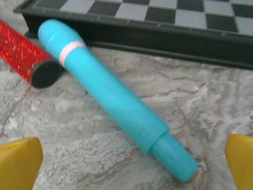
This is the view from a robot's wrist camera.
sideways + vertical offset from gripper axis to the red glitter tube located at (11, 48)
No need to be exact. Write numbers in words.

left: six inches, then up: zero inches

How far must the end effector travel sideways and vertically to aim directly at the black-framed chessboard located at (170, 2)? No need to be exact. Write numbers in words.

right: two inches, then up: two inches

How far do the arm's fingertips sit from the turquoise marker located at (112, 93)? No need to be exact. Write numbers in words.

four inches

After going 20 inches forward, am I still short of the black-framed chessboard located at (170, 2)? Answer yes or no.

no

